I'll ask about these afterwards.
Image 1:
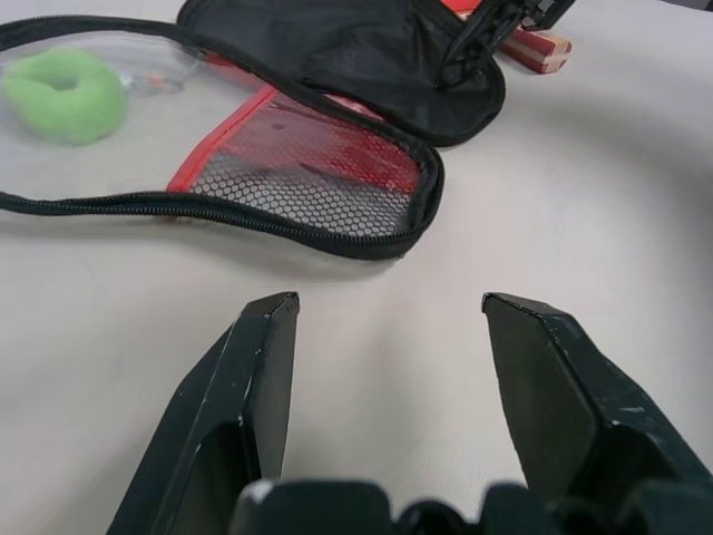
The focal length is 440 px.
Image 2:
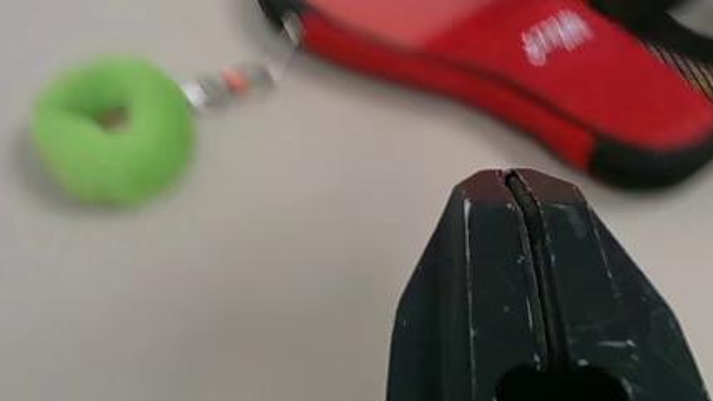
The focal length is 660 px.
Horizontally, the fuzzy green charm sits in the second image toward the left.
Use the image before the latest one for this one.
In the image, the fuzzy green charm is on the left.
